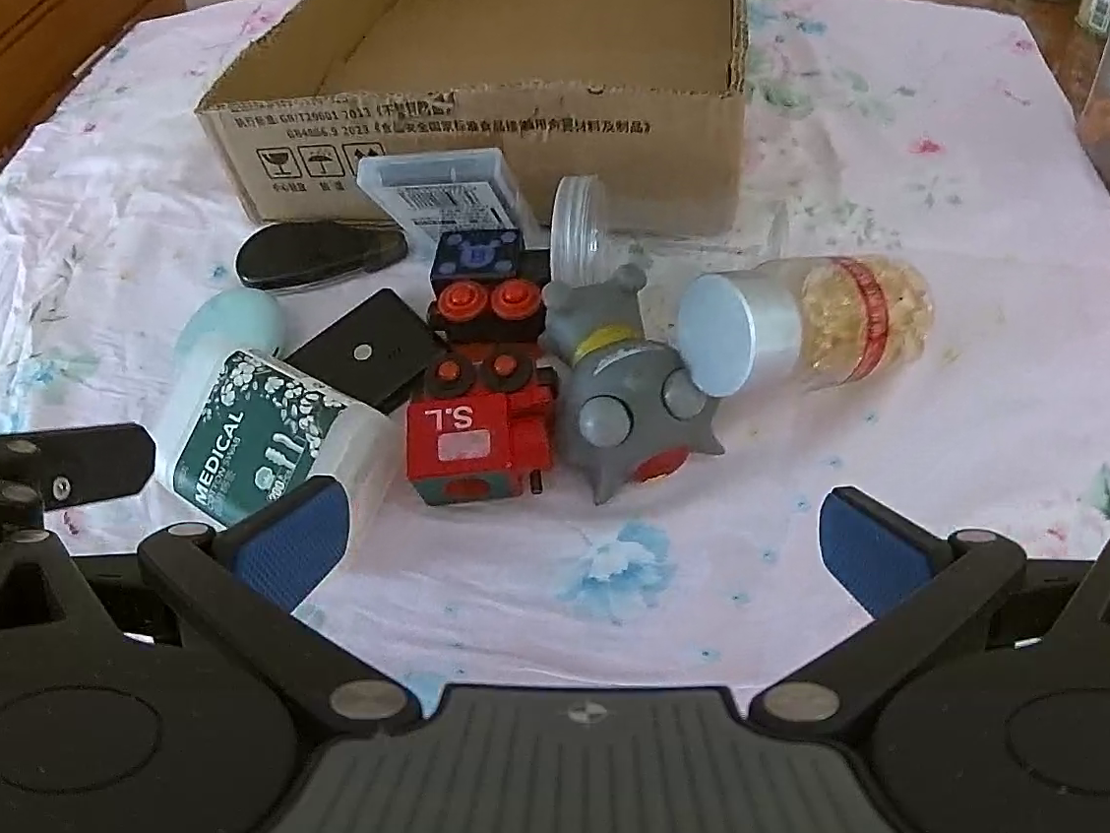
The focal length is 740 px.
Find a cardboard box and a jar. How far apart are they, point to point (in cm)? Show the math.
Cardboard box: pixel (570, 35), depth ~ 43.1 cm
Jar: pixel (799, 320), depth ~ 21.9 cm
Offset across the image ~ 19.1 cm
Depth offset = 43.1 - 21.9 = 21.2 cm
Total distance = sqrt(offset across the image**2 + depth offset**2) = sqrt(19.1**2 + 21.2**2) = 28.5 cm
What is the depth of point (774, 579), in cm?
22.9
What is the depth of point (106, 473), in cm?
14.5
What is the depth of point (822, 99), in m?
0.392
